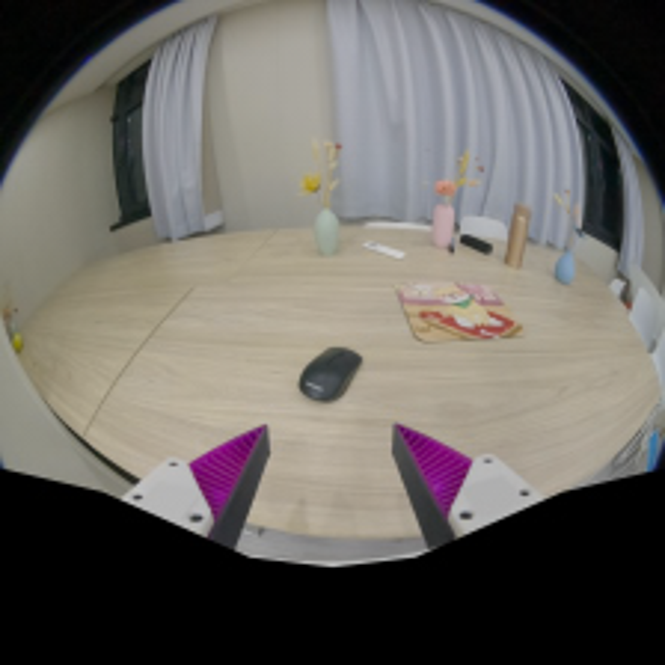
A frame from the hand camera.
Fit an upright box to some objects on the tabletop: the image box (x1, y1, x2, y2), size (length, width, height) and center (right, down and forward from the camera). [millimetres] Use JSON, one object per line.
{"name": "black computer mouse", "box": [300, 347, 362, 401], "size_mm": [90, 54, 32], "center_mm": [0, 60, 352]}

